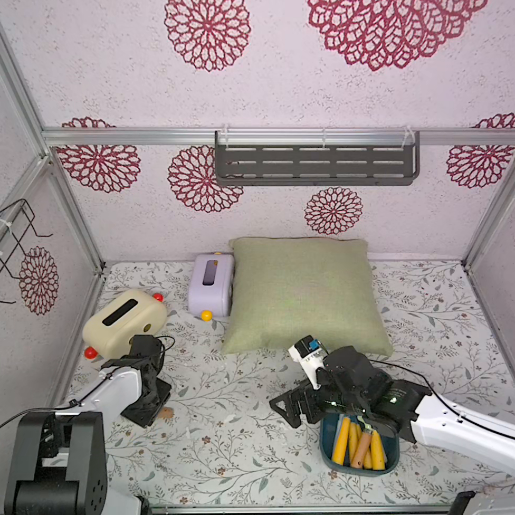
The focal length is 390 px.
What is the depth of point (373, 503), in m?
0.80
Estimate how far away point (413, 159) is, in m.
0.95
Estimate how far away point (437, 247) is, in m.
1.25
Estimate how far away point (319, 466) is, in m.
0.85
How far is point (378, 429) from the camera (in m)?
0.60
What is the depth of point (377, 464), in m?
0.81
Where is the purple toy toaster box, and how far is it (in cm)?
(212, 278), 106.1 cm
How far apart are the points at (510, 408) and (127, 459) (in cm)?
89.5
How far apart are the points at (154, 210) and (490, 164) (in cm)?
92.9
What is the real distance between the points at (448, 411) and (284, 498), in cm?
42.9
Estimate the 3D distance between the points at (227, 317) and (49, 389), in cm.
49.8
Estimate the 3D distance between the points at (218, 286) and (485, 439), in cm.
71.7
